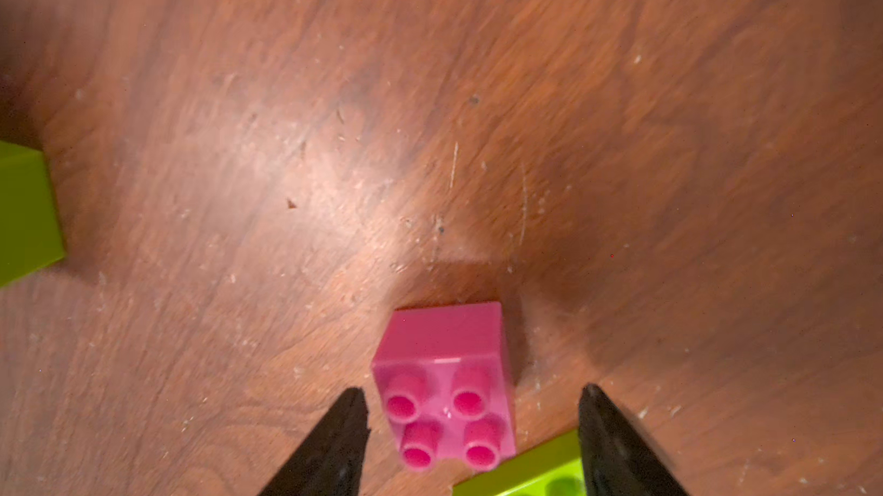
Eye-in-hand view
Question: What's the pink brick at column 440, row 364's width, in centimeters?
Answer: 3.0

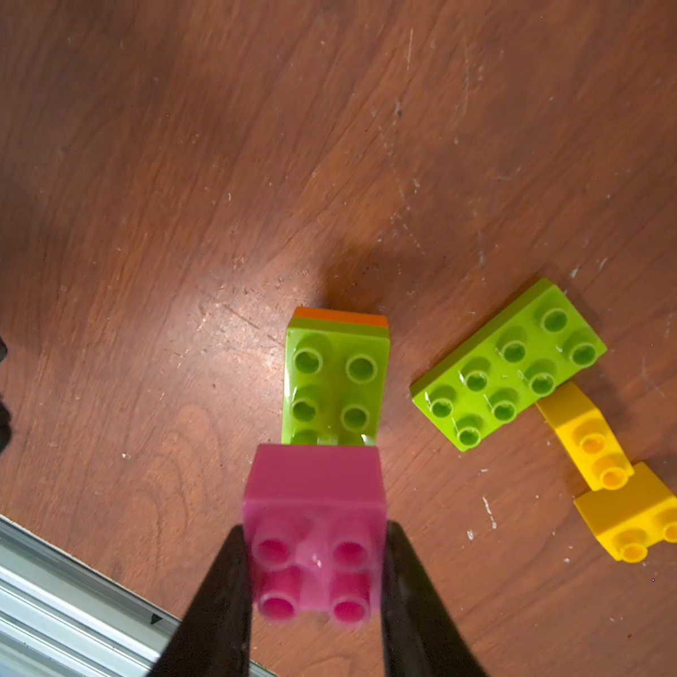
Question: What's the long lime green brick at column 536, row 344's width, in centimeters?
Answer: 3.4

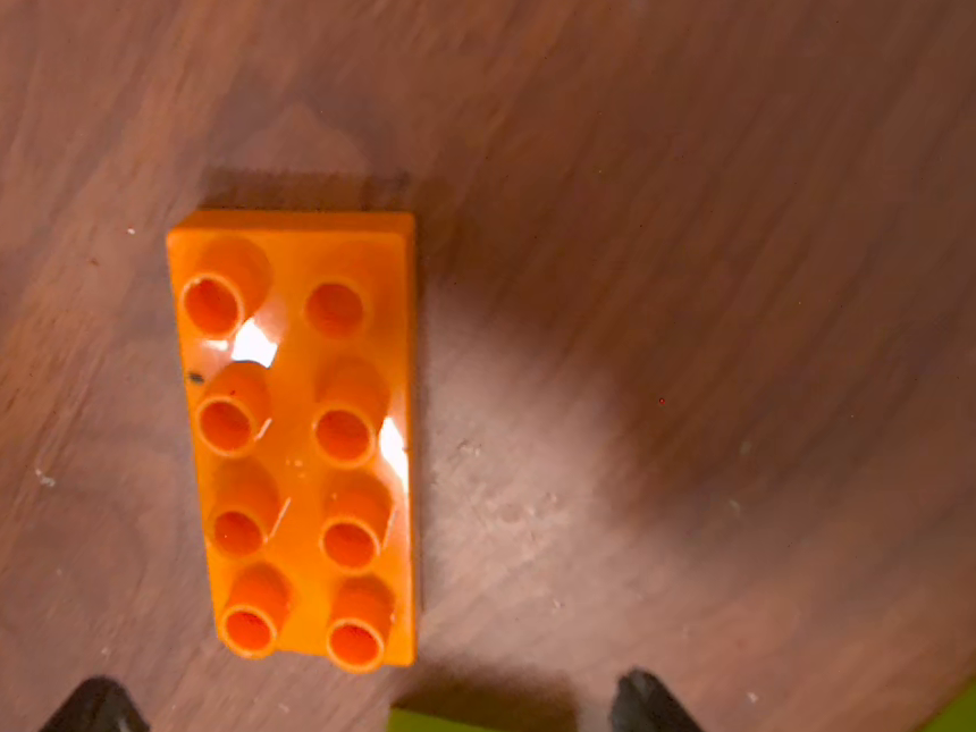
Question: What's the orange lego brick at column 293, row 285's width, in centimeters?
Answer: 2.9

